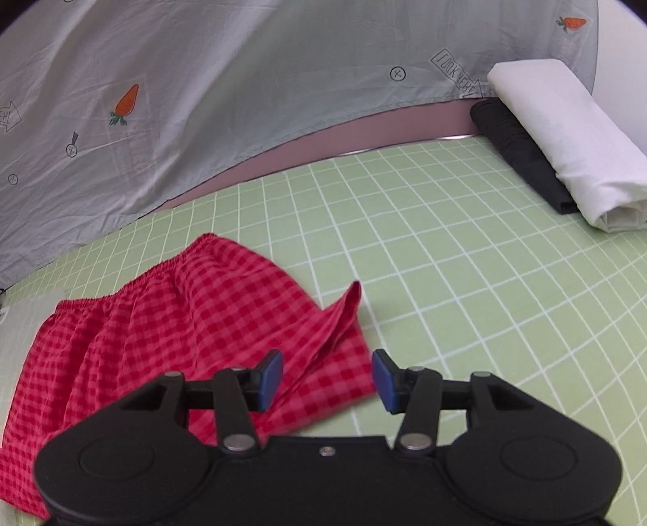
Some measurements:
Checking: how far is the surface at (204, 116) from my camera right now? ~14.6 inches.
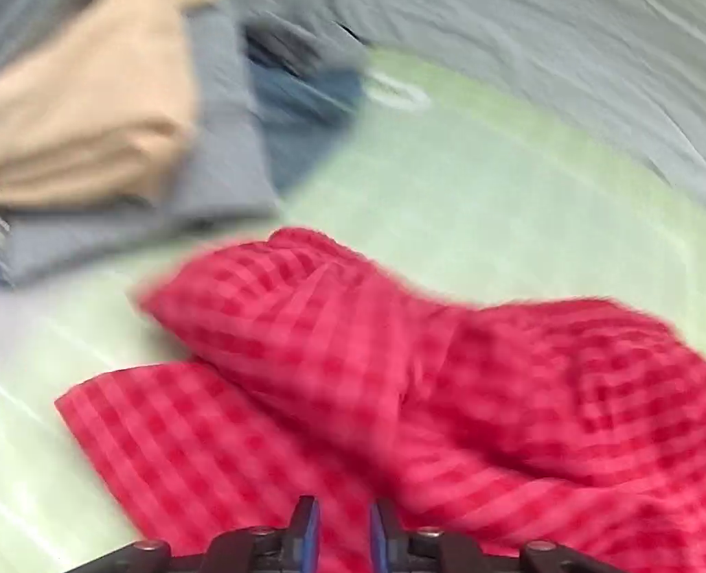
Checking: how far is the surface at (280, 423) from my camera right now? ~8.0 inches.
